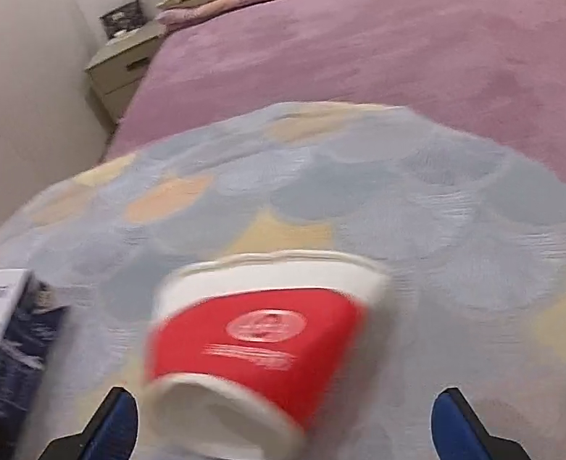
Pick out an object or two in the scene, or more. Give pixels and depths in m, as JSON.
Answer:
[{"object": "cup", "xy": [264, 353], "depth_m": 0.135}]

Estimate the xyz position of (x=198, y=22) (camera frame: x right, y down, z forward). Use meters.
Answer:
(-0.256, -0.643, 1.256)

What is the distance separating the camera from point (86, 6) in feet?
6.35

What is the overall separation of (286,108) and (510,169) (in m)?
0.15

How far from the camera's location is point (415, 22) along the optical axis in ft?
2.66

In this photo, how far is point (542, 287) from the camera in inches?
5.89

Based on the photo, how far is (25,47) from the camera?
4.862 ft

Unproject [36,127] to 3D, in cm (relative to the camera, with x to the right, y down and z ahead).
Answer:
(-94.4, -42.2, 151.1)

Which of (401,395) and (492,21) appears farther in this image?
(492,21)

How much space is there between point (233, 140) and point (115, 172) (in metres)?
0.10

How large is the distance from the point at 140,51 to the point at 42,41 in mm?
446

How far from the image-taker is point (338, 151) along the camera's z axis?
23.8 cm

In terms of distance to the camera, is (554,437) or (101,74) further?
(101,74)

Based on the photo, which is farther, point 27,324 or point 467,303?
point 27,324

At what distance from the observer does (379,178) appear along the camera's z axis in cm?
21.5

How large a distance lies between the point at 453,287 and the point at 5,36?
1.83m

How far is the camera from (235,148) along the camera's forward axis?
0.28 m

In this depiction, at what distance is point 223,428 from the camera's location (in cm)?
13.5
